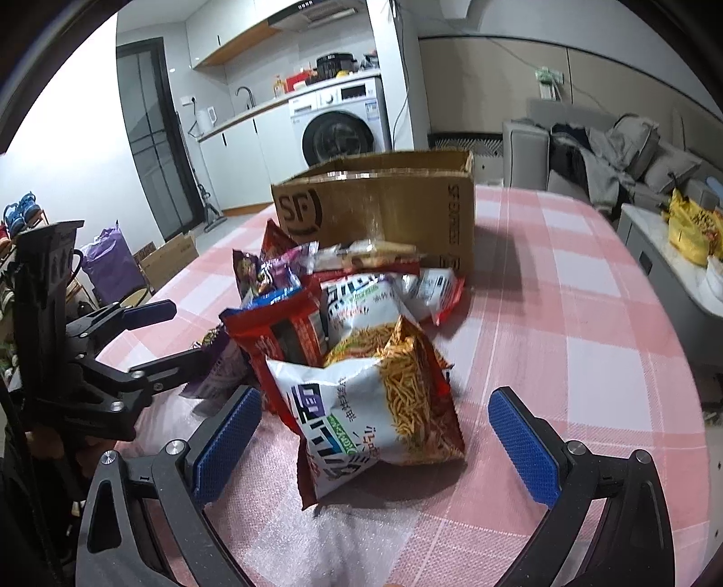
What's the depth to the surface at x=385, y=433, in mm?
Around 119 mm

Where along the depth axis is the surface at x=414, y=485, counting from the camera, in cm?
Around 14 cm

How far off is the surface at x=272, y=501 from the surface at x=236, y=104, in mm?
Around 3760 mm

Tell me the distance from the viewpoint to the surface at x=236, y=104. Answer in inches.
Around 91 in

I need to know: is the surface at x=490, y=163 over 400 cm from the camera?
Nope

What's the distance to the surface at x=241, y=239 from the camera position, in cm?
Around 50 cm

